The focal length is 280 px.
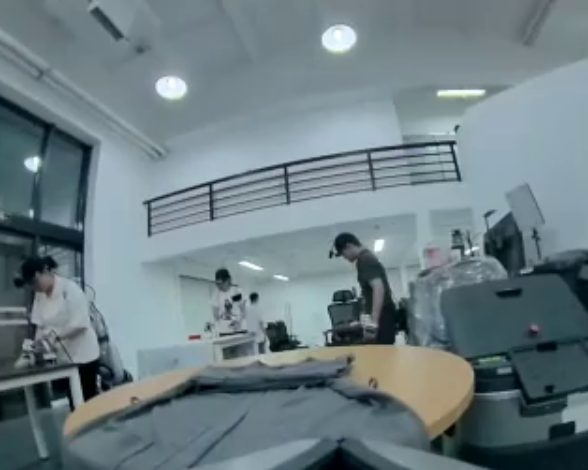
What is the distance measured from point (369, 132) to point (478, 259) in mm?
4400

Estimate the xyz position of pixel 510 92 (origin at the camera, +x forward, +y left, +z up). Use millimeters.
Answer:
(2567, -2286, 1730)

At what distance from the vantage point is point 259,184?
17.866ft

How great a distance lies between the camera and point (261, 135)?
18.933 ft

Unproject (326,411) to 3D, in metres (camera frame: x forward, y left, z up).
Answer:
(0.384, -0.046, -0.274)

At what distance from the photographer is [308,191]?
512.7 cm

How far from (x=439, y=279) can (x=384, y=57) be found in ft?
17.622

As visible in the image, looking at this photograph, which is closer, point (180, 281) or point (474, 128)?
point (474, 128)

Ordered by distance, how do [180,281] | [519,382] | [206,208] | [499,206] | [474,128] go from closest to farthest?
[519,382] < [499,206] < [474,128] < [206,208] < [180,281]

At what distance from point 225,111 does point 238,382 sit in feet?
20.176

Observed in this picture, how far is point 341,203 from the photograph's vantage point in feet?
15.690

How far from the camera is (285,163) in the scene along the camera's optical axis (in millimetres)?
5334

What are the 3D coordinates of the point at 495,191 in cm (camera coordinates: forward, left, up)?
(318.8, -256.3, 68.0)

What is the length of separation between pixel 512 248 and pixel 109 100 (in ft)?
22.011

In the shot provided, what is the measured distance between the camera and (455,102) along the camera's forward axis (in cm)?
561.9

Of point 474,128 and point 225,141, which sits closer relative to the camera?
point 474,128

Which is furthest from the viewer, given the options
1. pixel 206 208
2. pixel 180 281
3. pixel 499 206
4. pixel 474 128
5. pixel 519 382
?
pixel 180 281

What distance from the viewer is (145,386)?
73.8cm

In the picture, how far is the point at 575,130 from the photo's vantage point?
1.640 m

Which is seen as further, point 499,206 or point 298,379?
point 499,206

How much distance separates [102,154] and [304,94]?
393.6 centimetres

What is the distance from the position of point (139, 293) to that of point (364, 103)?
18.609 ft

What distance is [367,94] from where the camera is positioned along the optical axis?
5.389 meters
